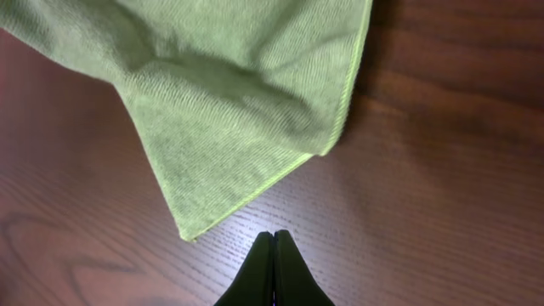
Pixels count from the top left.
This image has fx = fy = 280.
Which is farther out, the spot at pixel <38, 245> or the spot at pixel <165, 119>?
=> spot at pixel <38, 245>
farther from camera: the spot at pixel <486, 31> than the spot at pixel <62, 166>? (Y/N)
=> N
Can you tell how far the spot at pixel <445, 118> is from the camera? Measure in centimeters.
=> 16.0
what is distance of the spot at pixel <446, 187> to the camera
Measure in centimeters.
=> 16.0
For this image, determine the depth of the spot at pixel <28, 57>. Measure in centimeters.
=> 29.5
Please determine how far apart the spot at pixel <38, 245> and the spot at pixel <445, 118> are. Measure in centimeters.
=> 40.0
